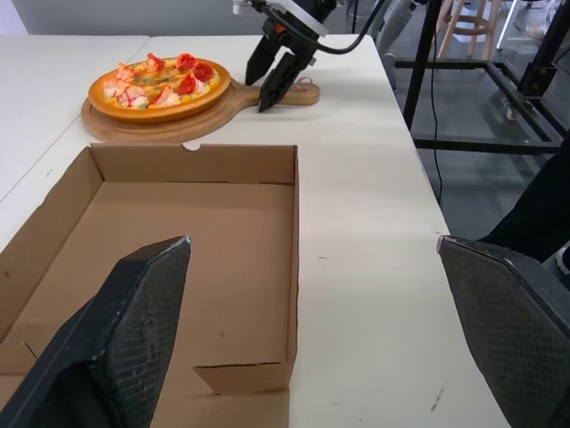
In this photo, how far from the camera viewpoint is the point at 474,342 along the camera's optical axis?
8.4 centimetres

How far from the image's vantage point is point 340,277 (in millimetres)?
277

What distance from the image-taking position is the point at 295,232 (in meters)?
0.272

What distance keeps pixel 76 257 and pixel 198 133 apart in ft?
0.643

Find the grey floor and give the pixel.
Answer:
(475, 176)

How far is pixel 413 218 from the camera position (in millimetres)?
325

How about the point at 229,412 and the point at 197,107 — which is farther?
the point at 197,107

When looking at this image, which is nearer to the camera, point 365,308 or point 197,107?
point 365,308

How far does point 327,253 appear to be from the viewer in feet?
0.962

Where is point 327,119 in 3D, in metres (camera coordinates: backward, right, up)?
(-0.443, 0.052, 0.116)

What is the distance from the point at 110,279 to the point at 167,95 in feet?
1.310

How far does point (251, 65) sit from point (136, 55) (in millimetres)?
270

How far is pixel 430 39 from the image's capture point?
1.002 metres

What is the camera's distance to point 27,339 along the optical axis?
0.765 feet

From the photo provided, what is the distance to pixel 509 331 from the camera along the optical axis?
70mm

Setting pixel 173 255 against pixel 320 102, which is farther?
pixel 320 102

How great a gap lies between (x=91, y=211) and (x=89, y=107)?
19.8cm

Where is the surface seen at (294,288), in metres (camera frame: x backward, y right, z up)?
(-0.226, 0.006, -0.047)
